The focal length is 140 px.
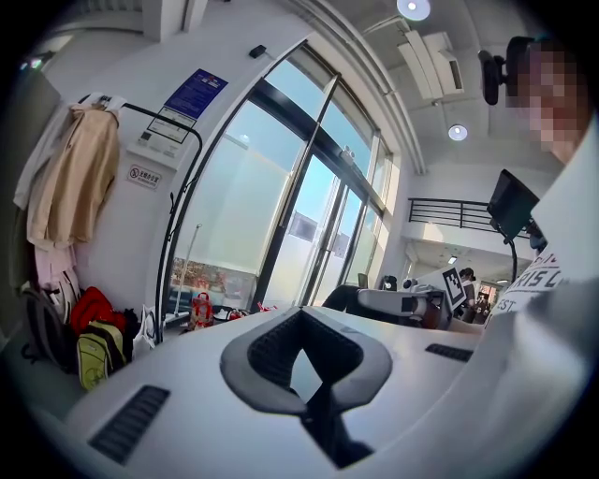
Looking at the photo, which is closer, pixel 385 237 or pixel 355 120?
pixel 355 120

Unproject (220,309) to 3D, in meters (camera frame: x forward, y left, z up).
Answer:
(1.276, 0.834, -0.740)

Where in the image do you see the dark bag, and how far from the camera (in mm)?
(342, 297), 194 mm

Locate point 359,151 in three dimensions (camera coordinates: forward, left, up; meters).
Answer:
(2.516, -1.225, 1.804)

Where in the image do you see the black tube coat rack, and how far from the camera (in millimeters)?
[199, 148], 662 millimeters

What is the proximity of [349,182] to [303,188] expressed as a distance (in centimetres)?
103.5

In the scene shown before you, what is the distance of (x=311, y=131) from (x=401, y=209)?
3.27 metres

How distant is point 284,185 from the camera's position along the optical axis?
169.7 centimetres

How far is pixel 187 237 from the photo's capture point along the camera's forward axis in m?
1.13

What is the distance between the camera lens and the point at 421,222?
350.4cm

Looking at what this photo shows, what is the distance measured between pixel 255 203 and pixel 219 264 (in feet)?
2.53

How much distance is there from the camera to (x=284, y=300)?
6.316ft

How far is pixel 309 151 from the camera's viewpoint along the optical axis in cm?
167.8

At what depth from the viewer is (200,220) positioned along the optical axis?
1.19 m

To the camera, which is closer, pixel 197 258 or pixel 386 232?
pixel 197 258

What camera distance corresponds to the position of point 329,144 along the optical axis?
1858 mm

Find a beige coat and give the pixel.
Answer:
[75, 178]

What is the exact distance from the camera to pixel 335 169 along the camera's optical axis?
2108 millimetres

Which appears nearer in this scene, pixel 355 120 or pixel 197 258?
pixel 197 258

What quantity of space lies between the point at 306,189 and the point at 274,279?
126.1 centimetres
